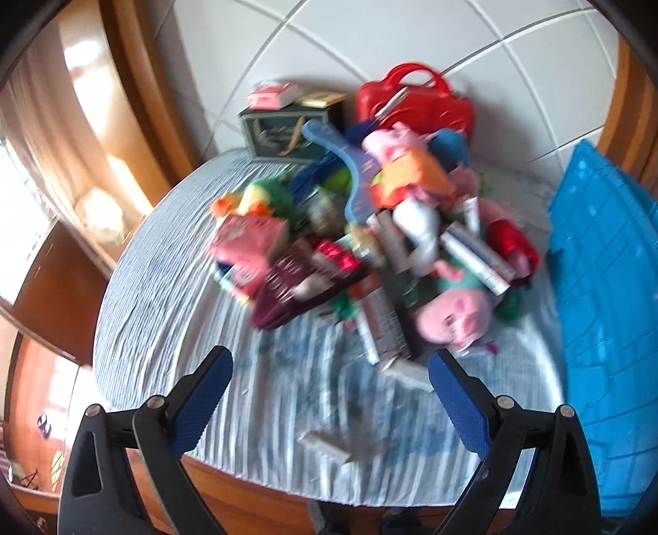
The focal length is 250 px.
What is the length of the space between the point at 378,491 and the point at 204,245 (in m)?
0.60

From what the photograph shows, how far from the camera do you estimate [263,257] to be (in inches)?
15.19

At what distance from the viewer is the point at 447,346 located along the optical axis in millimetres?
366

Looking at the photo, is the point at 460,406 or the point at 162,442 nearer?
the point at 162,442

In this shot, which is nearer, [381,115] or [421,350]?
[421,350]

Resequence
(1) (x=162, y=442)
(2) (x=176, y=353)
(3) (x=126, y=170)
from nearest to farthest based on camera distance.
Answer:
(1) (x=162, y=442) → (2) (x=176, y=353) → (3) (x=126, y=170)

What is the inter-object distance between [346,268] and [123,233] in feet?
4.90

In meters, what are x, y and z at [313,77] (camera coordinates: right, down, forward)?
(-0.045, -0.594, 0.569)

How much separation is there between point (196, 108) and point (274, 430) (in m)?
1.00

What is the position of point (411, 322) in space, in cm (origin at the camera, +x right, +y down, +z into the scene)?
(12.3, 6.4, 35.9)

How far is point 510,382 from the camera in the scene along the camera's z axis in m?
0.32

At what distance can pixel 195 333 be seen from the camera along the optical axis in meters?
0.42

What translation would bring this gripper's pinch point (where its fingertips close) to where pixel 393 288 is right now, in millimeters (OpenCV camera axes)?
(97, -21, 236)

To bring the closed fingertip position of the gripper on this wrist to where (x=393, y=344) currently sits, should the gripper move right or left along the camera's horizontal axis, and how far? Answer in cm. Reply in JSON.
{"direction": "right", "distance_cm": 9.6}

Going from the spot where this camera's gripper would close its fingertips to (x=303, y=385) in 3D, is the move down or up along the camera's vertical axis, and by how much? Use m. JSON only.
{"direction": "down", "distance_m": 0.128}

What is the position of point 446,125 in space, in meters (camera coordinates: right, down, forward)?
(0.275, -0.361, 0.467)

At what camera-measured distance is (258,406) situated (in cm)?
34.7

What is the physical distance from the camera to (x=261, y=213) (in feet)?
1.49

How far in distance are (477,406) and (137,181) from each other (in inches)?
49.05

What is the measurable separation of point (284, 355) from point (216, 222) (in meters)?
0.39

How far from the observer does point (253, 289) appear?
418 millimetres

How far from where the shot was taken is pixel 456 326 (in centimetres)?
32.6

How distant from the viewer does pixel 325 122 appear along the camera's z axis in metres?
0.54

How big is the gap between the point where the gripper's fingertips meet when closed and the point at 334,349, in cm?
27.0

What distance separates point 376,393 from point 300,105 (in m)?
0.67

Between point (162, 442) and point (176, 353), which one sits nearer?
point (162, 442)

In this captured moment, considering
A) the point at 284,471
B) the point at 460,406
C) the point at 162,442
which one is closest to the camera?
the point at 162,442
